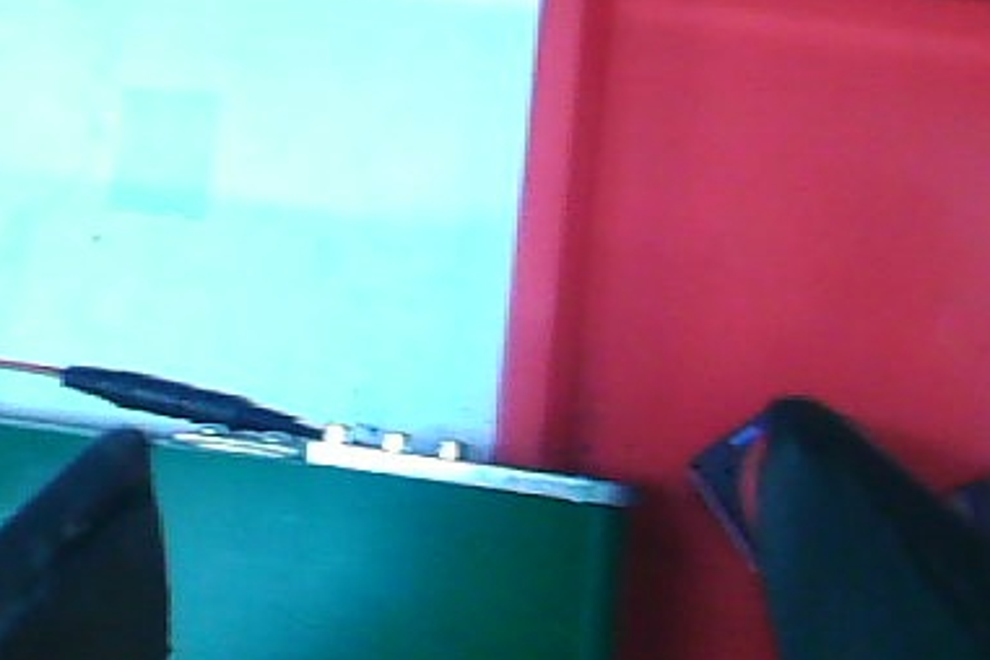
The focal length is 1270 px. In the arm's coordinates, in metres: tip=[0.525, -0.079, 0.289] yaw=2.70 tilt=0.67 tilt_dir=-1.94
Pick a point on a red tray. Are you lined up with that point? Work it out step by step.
Red tray: at (936, 183)
Going straight down, the gripper lands at: (514, 552)
Gap right in the image ≈ 0.133 m
Gap up in the image ≈ 0.106 m
Image right, in the arm's axes = (cos(yaw), sin(yaw)) = (cos(2.70), sin(2.70)) = (-0.904, 0.427)
Image up, in the arm's axes = (-sin(yaw), cos(yaw)) = (-0.427, -0.904)
Move = gap right × image right + gap up × image up = 0.133 × (-0.904, 0.427) + 0.106 × (-0.427, -0.904) = (-0.165, -0.039) m
New position = tip + move = (0.525, -0.079) + (-0.165, -0.039) = (0.360, -0.118) m
Distance to move = √((-0.165)² + (-0.039)²) = 0.170 m
Lined up (within 0.02 m)? 0.170 ≥ 0.02, so no
